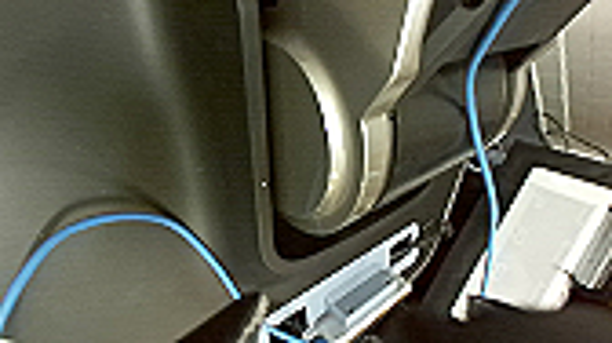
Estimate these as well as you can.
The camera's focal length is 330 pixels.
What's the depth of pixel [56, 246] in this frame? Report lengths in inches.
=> 6.2 in
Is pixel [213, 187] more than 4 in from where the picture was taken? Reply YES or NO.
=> YES
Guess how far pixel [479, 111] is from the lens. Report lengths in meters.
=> 0.197 m
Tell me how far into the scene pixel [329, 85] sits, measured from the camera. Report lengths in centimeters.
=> 14.1 cm
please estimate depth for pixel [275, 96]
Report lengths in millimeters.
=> 168 mm
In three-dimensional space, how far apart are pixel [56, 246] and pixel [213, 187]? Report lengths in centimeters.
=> 8.1 cm
